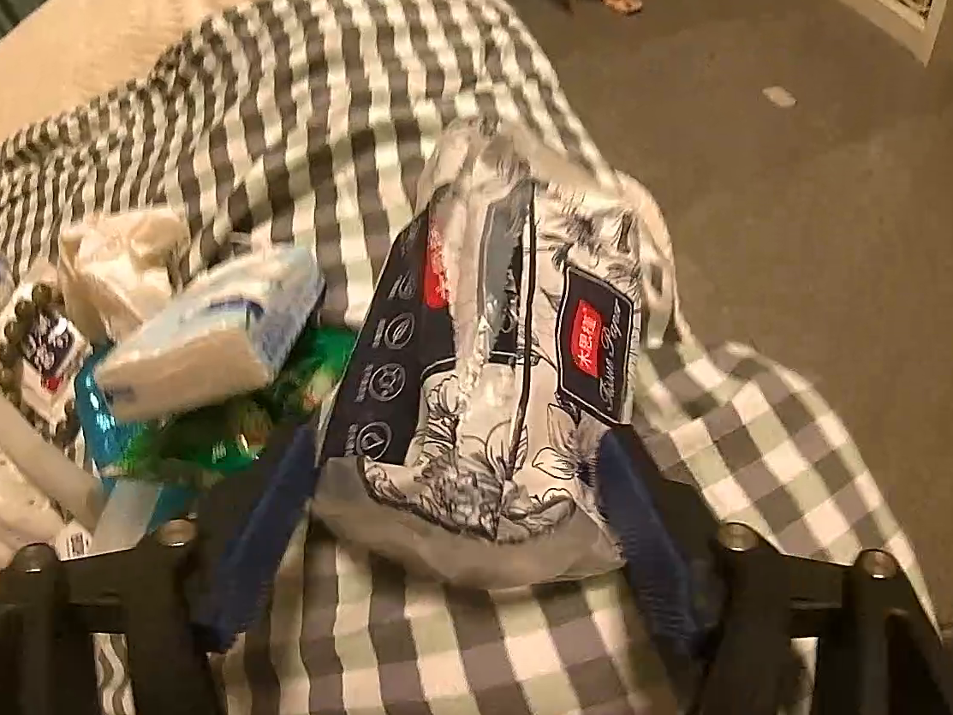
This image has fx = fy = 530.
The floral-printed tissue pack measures 6.6 centimetres across.
